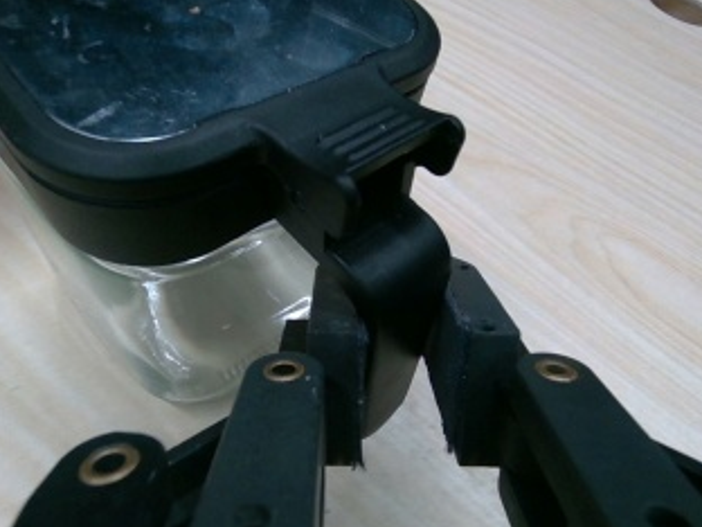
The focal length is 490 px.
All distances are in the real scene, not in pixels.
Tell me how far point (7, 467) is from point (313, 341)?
0.093 metres

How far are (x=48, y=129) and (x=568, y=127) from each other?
8.86 inches

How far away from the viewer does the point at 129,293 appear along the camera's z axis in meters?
0.126

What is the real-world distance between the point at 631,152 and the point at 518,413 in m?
0.208

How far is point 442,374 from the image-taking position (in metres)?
0.086

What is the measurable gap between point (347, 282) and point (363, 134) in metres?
0.023

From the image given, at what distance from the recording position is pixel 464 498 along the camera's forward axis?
0.420ft

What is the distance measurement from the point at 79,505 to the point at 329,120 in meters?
0.057

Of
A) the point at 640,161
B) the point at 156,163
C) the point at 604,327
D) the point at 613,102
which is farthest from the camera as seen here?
the point at 613,102

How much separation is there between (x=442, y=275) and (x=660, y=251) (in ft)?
0.506

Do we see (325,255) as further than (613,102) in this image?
No

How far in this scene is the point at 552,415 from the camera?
0.200ft

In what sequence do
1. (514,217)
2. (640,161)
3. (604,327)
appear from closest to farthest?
1. (604,327)
2. (514,217)
3. (640,161)

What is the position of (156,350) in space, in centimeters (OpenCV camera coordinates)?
(-4.9, 2.2, 12.2)

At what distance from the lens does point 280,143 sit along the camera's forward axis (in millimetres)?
70

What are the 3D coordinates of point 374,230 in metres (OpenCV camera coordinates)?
(0.004, -0.005, 0.080)

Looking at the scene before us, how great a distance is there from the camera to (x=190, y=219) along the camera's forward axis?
74 mm

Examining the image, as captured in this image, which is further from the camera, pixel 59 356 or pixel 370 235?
pixel 59 356

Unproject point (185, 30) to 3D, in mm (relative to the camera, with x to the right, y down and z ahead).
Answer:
(-27, -37, 78)

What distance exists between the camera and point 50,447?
117 millimetres

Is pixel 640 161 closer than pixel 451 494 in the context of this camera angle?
No

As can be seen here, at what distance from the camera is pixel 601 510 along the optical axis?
47 mm

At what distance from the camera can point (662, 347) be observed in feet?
0.550
